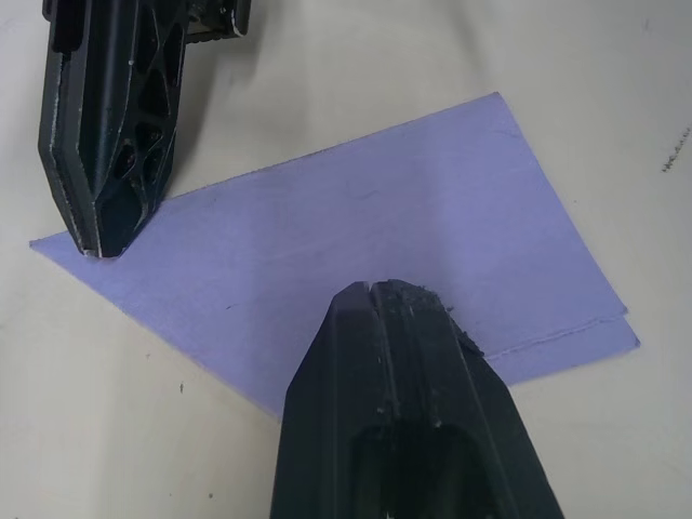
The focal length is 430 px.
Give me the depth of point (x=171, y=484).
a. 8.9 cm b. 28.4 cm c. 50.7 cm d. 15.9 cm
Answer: a
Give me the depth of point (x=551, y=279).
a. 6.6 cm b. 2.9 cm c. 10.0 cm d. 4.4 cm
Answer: c
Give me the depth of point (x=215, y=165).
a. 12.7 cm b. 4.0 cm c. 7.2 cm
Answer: a
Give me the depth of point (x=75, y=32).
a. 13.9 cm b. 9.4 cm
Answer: b
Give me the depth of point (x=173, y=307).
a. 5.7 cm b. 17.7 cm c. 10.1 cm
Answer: c
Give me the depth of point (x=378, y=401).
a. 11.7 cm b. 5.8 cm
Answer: b
